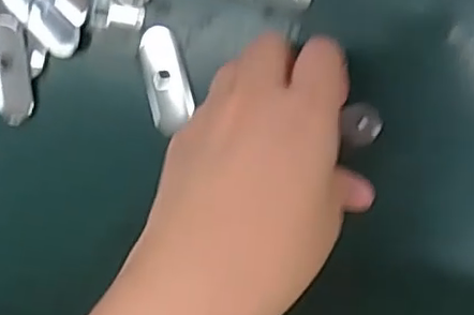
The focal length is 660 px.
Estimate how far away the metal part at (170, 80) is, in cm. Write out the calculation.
Opposite edges: (152, 25), (179, 129)
Actual span ≈ 5.3 cm
Apparent span = √((179 − 152)² + (129 − 25)²) = 107 px
Depth = focal length × actual span / apparent span = 660 × 5.3 / 107 = 32.7 cm
